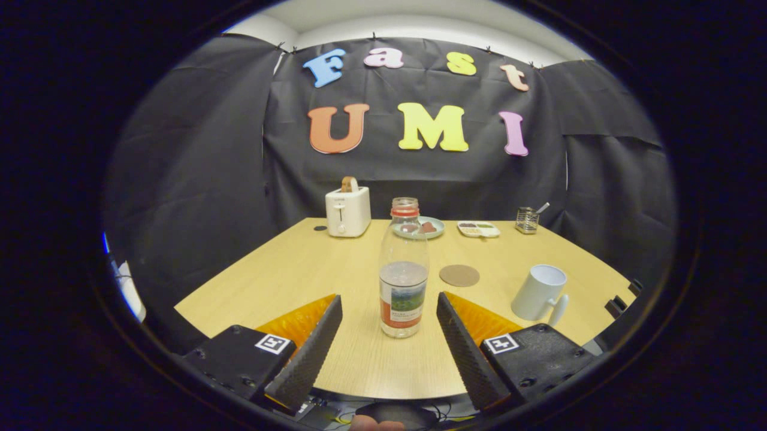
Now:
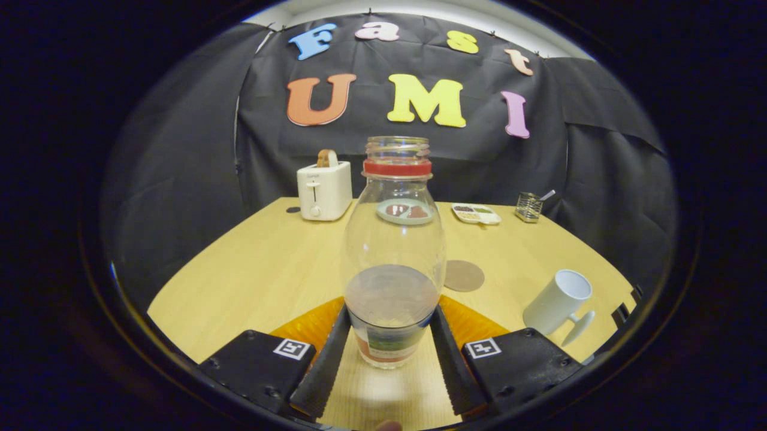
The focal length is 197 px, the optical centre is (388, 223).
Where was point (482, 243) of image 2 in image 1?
[481, 252]
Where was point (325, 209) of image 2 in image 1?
[350, 227]
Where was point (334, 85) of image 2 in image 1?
[350, 115]
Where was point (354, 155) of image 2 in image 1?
[371, 181]
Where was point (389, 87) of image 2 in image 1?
[398, 116]
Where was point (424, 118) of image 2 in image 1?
[431, 145]
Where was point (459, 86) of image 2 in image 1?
[460, 111]
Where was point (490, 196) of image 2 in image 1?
[493, 212]
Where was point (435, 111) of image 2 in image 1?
[440, 138]
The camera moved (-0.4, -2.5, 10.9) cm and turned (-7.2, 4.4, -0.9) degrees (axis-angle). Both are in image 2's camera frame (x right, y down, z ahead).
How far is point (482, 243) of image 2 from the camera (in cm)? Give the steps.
Match in image 1: (481, 252)
Lens distortion: too large to triangulate
Depth by eye: about 45.8 cm
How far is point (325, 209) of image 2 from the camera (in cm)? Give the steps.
Match in image 1: (350, 227)
Lens distortion: small
Corrected for the turn = (350, 227) rotated by (7.2, -4.4, 0.9) degrees = (334, 201)
Disparity in x = 334 - 325 = 9 px, too small to triangulate
Depth by eye: about 51.5 cm
